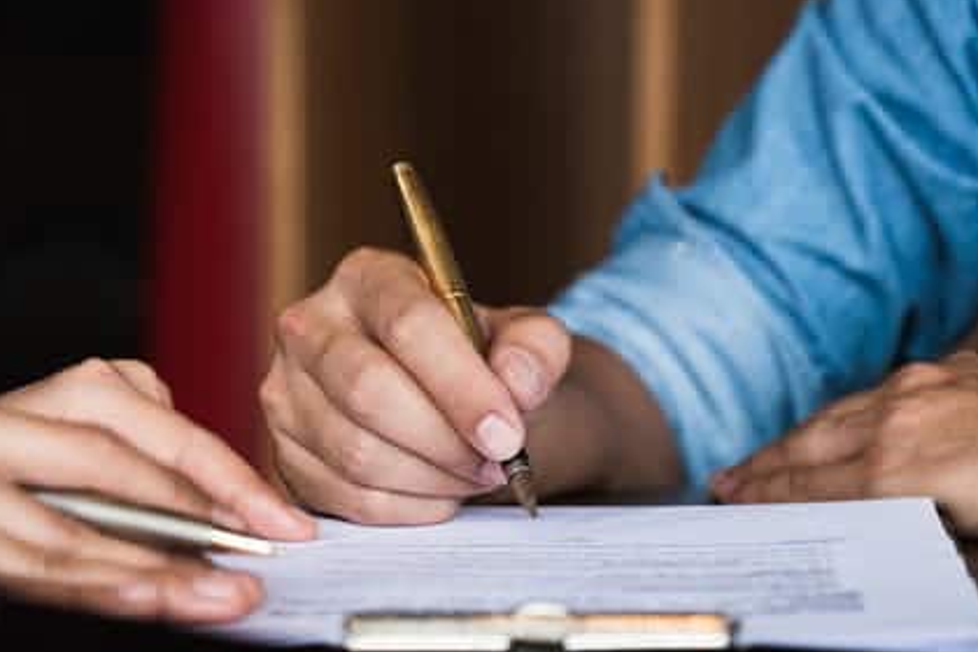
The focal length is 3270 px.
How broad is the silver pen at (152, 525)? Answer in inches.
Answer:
0.4 in
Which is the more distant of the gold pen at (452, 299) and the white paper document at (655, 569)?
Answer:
the gold pen
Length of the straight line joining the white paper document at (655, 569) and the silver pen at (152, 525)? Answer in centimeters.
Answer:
13.9 cm
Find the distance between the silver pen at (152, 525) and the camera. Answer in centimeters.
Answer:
89.7 cm
